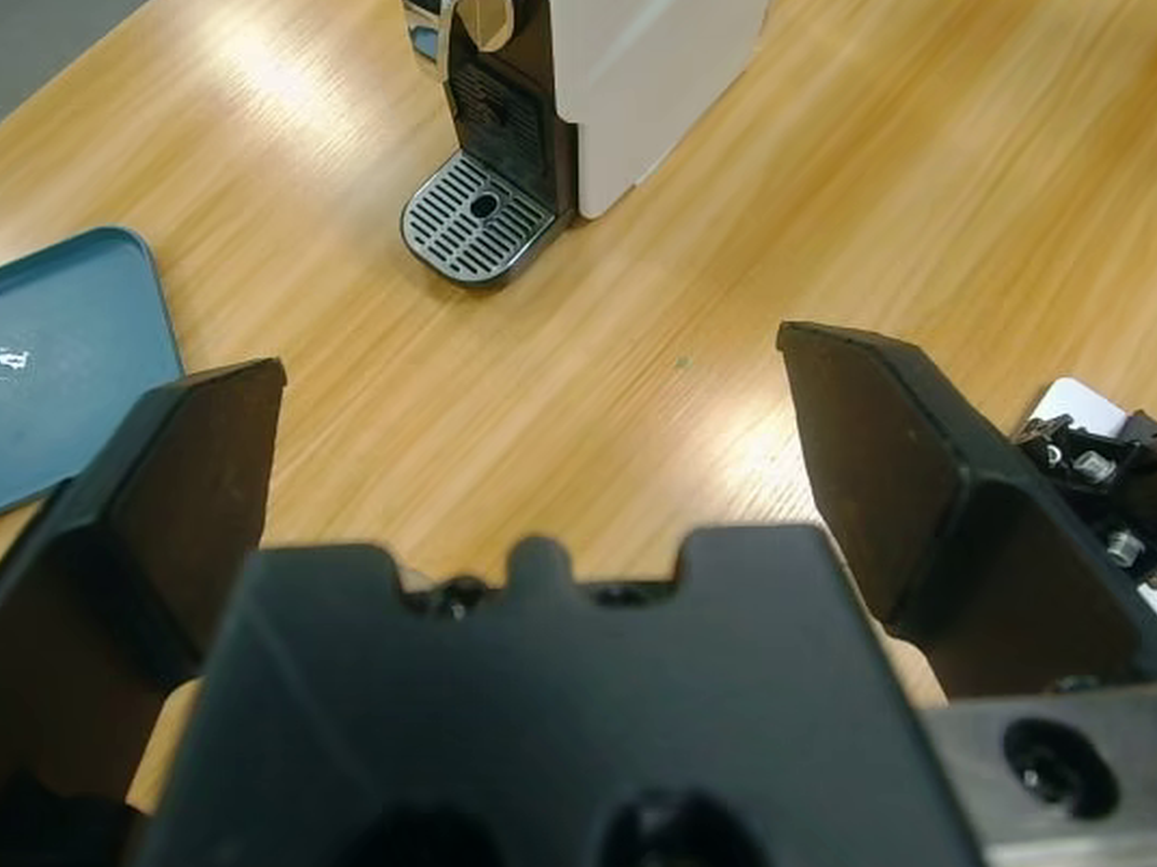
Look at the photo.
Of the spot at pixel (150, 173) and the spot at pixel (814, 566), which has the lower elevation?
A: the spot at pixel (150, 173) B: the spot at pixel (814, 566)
A
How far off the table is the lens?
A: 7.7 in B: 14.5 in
B
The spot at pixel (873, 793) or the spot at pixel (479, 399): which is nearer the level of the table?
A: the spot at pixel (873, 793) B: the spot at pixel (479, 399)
B
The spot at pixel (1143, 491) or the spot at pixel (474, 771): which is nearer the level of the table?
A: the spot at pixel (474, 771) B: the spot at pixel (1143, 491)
B
